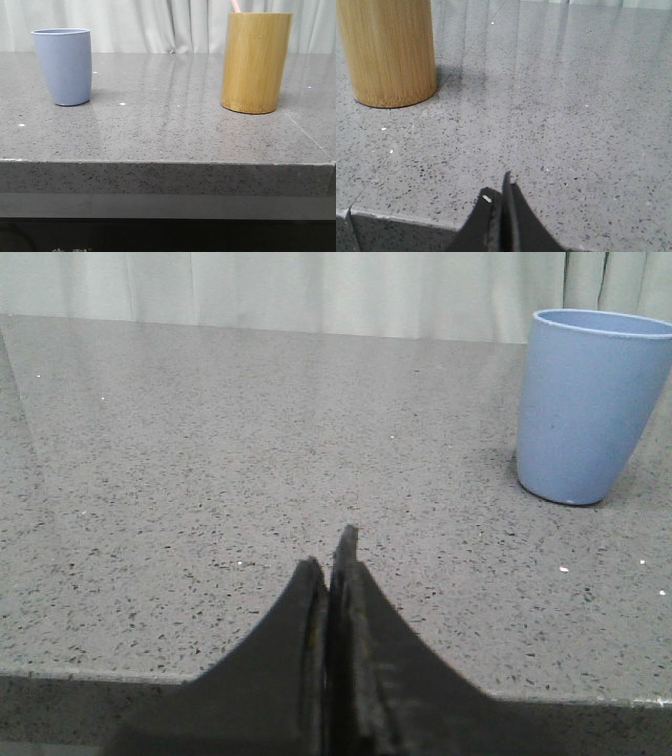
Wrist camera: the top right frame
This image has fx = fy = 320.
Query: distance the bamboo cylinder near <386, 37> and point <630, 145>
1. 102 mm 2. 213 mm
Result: 2
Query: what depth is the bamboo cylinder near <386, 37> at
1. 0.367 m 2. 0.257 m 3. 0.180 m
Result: 2
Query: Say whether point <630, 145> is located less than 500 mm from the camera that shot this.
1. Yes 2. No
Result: 1
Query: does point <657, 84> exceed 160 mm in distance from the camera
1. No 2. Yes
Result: 2
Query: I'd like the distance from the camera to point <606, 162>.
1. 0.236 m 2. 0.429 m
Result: 1
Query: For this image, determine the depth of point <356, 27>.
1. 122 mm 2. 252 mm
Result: 2
